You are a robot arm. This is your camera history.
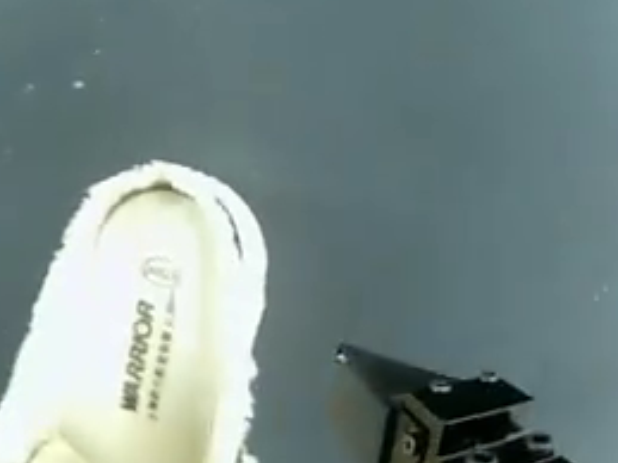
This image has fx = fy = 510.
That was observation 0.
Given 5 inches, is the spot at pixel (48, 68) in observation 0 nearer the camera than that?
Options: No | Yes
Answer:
No
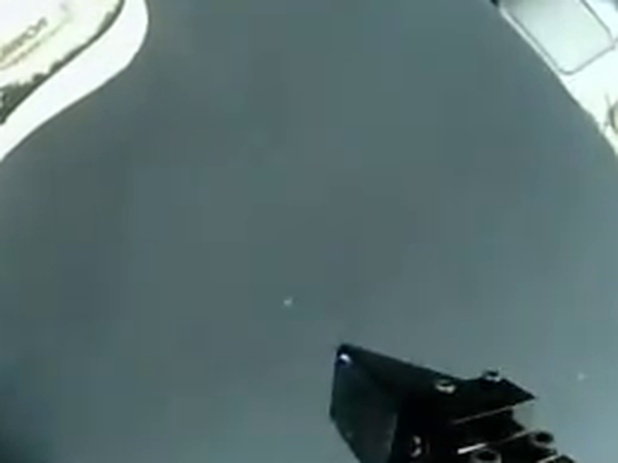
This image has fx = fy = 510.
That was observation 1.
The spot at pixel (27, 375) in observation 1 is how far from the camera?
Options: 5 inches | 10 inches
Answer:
10 inches
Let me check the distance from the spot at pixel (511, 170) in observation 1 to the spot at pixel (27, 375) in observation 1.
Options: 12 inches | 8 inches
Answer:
12 inches
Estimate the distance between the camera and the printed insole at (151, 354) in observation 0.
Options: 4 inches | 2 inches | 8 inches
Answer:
8 inches
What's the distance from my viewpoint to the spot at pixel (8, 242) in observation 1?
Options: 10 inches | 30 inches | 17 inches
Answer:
10 inches
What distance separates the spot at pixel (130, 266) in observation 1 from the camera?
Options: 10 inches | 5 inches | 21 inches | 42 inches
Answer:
10 inches
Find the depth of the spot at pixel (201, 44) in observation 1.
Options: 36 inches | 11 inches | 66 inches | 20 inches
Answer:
11 inches
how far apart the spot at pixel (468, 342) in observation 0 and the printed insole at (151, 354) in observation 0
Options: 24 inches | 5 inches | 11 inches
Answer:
5 inches
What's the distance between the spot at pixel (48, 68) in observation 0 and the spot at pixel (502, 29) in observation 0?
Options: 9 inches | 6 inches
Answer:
9 inches
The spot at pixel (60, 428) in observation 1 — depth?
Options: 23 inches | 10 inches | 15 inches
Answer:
10 inches
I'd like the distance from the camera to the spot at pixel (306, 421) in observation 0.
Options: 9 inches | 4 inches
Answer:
9 inches
